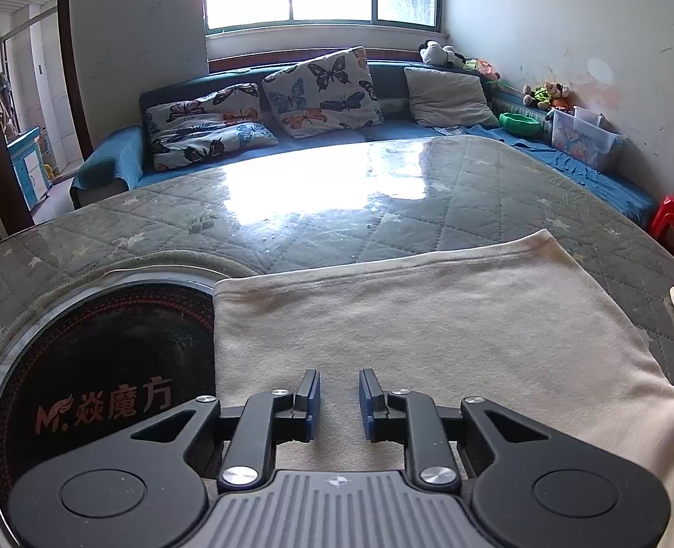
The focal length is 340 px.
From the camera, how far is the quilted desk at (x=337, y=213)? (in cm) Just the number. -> 32.3
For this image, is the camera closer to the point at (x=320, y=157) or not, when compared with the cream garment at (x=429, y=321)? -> no
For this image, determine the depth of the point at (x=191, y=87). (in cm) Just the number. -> 150.6
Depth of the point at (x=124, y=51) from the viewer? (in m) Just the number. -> 1.301
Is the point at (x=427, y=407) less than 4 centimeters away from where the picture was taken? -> no
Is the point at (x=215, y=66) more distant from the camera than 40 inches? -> yes
